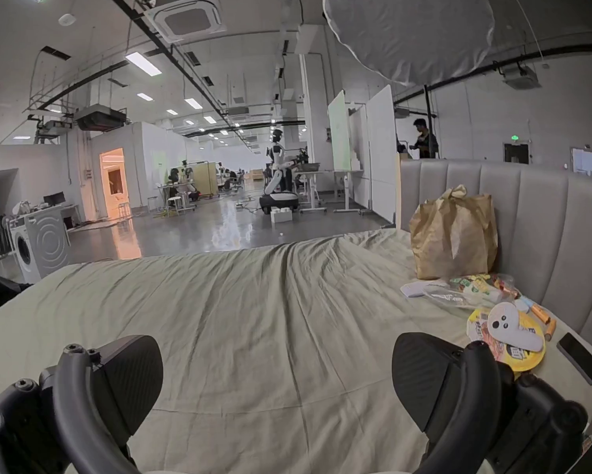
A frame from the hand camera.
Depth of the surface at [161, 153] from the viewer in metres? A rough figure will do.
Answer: 6.1
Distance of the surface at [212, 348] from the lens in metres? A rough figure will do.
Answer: 0.4
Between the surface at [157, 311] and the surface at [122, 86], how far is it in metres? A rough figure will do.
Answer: 7.8
